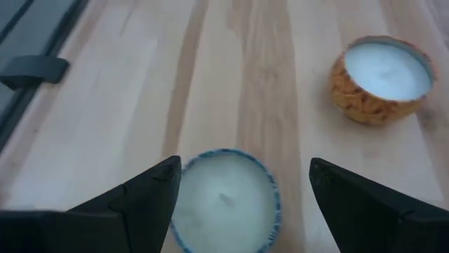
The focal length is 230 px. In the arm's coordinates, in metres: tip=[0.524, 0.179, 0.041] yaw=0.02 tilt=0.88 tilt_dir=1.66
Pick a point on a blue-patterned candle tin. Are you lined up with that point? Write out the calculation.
Blue-patterned candle tin: pixel (223, 200)
Going straight down, the gripper lands at: (246, 178)
Gap right in the picture ≈ -0.012 m
Gap up in the picture ≈ -0.012 m
Picture right, in the arm's axes = (cos(yaw), sin(yaw)) = (cos(0.02), sin(0.02)) = (1.000, 0.020)
Picture up, in the arm's axes = (-sin(yaw), cos(yaw)) = (-0.020, 1.000)
Move = gap right * picture right + gap up * picture up = -0.012 * (1.000, 0.020) + (-0.012) * (-0.020, 1.000) = (-0.012, -0.012) m
Target = tip + move = (0.524, 0.179) + (-0.012, -0.012) = (0.512, 0.167) m
Distance to move = sqrt((-0.012)^2 + (-0.012)^2) = 0.017 m
Lined up (within 0.02 m)? 0.017 < 0.02, so yes
